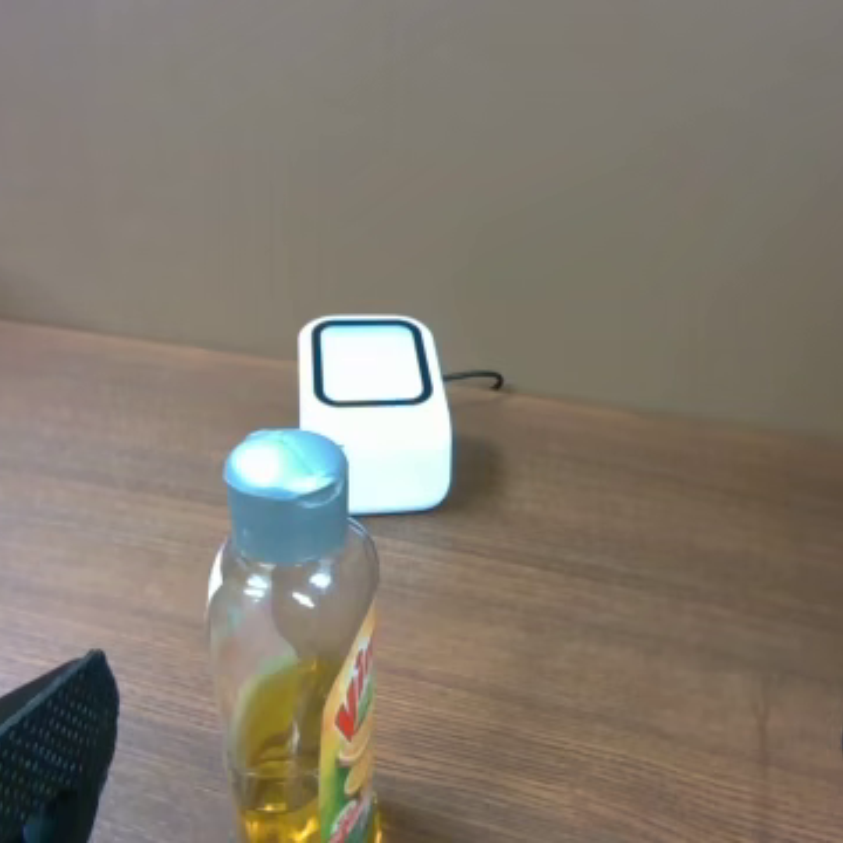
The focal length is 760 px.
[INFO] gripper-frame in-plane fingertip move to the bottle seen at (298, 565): left 4.7 cm, down 4.4 cm
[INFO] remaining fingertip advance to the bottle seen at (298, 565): 8.9 cm
